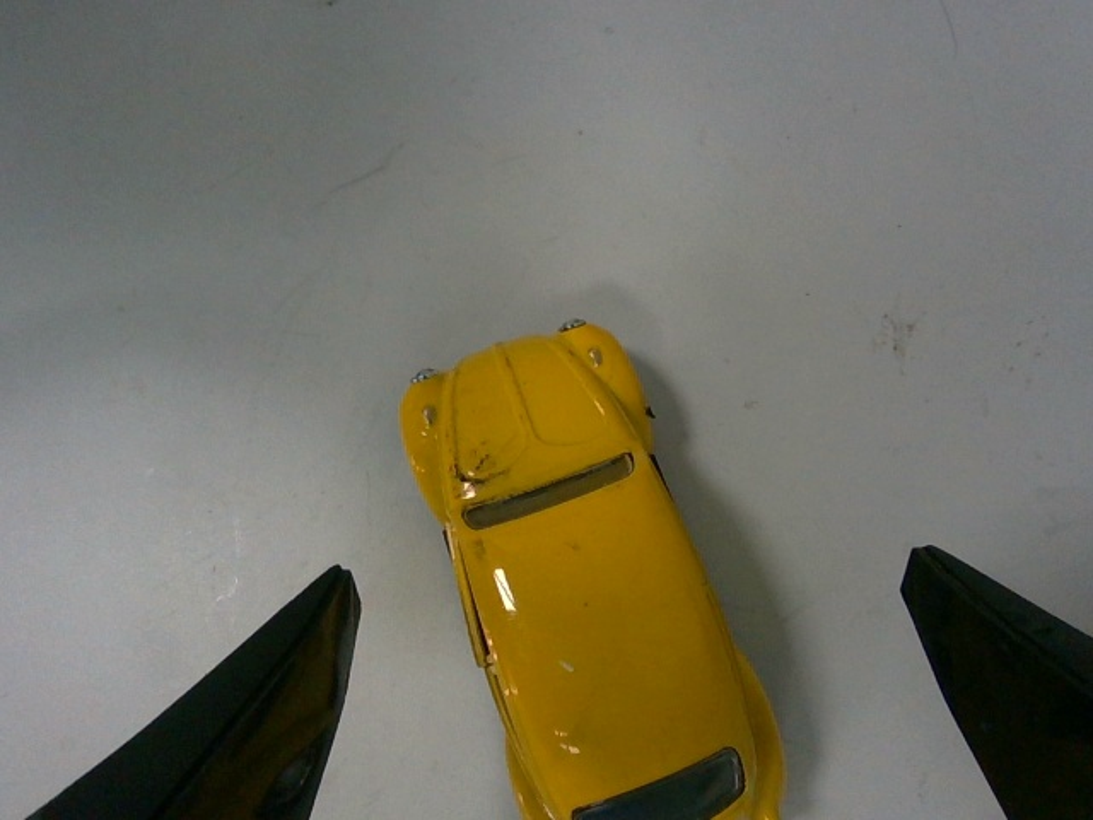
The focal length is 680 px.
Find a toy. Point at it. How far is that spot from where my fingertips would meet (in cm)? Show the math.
Where the fingertips would meet: pixel (600, 571), depth ~ 10.0 cm
Toy: pixel (636, 713), depth ~ 9.9 cm
Forward = object depth - fingertip depth = 9.9 - 10.0 = -0.1 cm
Right of the fingertips ~ 0.5 cm
Down from the fingertips ~ 2.0 cm
Total distance = sqrt(forward**2 + right**2 + down**2) = sqrt((-0.1)**2 + 0.5**2 + 2.0**2) = 2.1 cm
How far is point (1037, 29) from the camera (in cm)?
17.9
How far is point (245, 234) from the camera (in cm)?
16.1
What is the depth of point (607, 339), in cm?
13.3
